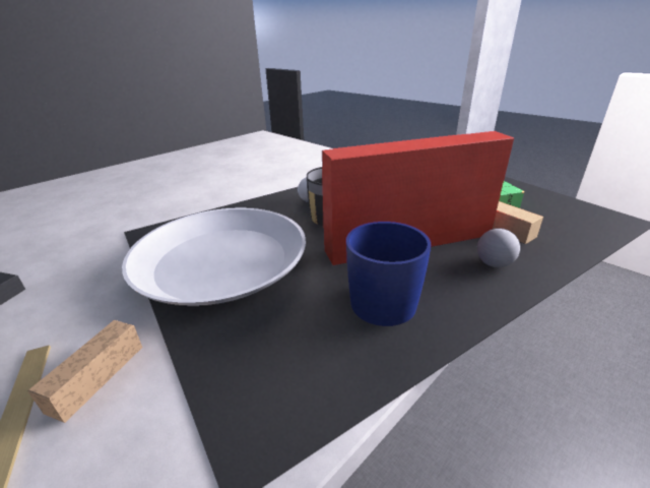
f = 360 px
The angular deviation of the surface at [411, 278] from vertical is 3 degrees.
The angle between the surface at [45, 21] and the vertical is 0 degrees.
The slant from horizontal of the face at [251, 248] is 0 degrees.
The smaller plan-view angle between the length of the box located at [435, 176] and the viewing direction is 74 degrees.
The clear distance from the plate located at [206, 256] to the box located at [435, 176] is 23 mm.
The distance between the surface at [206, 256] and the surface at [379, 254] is 206 mm.
